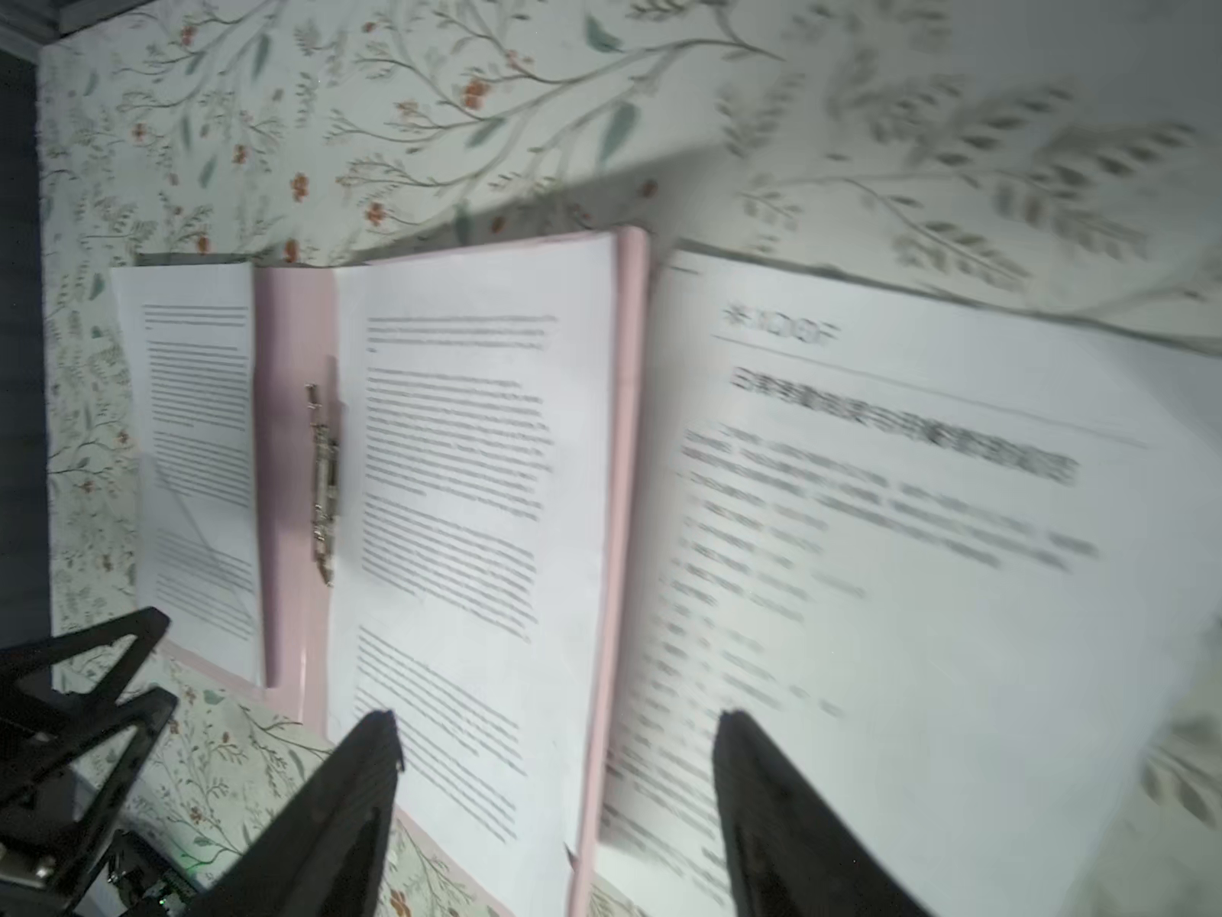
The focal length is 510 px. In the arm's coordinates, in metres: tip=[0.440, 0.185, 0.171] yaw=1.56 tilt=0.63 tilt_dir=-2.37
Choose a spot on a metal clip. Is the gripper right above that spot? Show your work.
Metal clip: at (328, 450)
Spot straight below the gripper: (712, 554)
Gap right in the image ≈ -0.244 m
Gap up in the image ≈ 0.040 m
Image right, in the arm's axes = (cos(yaw), sin(yaw)) = (cos(1.56), sin(1.56)) = (0.011, 1.000)
Image up, in the arm's axes = (-sin(yaw), cos(yaw)) = (-1.000, 0.011)
Move = gap right × image right + gap up × image up = -0.244 × (0.011, 1.000) + 0.040 × (-1.000, 0.011) = (-0.043, -0.244) m
New position = tip + move = (0.440, 0.185) + (-0.043, -0.244) = (0.397, -0.059) m
Distance to move = √((-0.043)² + (-0.244)²) = 0.248 m
Lined up (within 0.02 m)? 0.248 ≥ 0.02, so no
